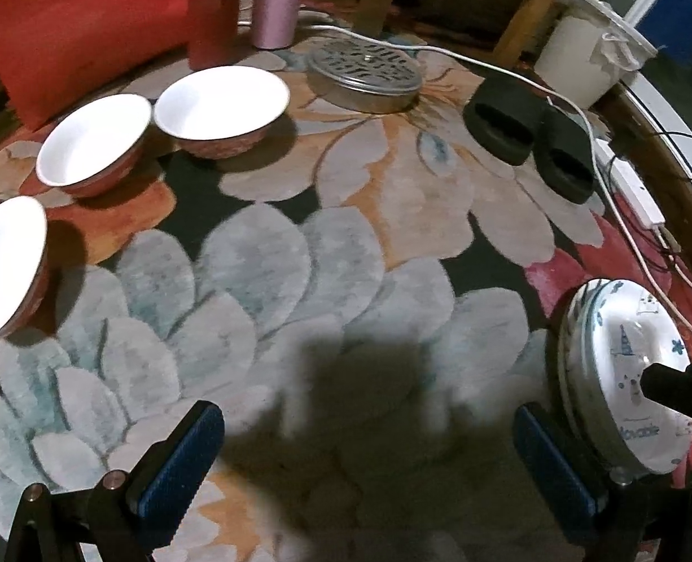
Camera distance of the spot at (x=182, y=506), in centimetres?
7.4 centimetres
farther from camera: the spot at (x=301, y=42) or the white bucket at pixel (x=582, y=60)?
the white bucket at pixel (x=582, y=60)
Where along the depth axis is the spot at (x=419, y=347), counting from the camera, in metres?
0.239 metres
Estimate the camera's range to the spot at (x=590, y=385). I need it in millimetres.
196 millimetres
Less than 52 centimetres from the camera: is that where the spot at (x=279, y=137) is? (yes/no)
yes
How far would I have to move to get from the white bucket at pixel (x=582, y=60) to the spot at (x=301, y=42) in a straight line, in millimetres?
549 millimetres
